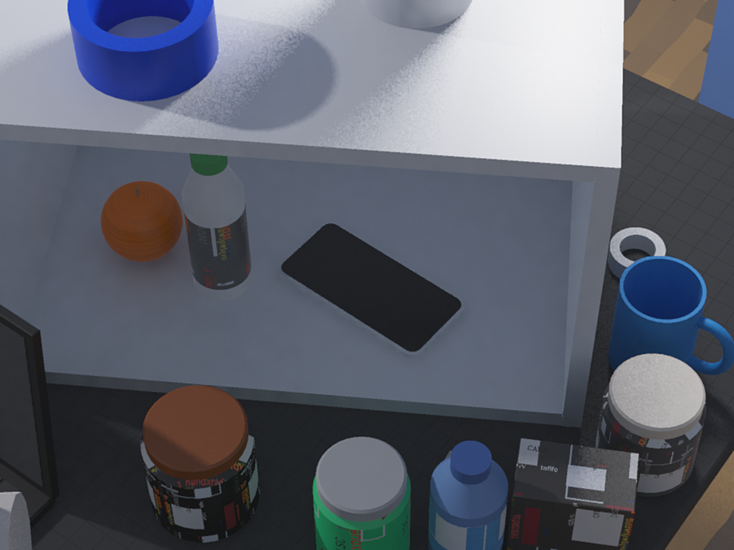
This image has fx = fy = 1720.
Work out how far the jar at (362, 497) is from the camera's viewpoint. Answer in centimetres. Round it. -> About 125cm.
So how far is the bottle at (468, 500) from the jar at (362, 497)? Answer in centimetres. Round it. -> About 8cm.
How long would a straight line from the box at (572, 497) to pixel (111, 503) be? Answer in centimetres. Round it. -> About 37cm.
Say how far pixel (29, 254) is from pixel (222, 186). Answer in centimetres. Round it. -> About 20cm.
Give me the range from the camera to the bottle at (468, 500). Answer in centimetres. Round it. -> About 126cm.
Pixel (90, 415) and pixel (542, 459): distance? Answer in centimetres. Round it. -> About 39cm.
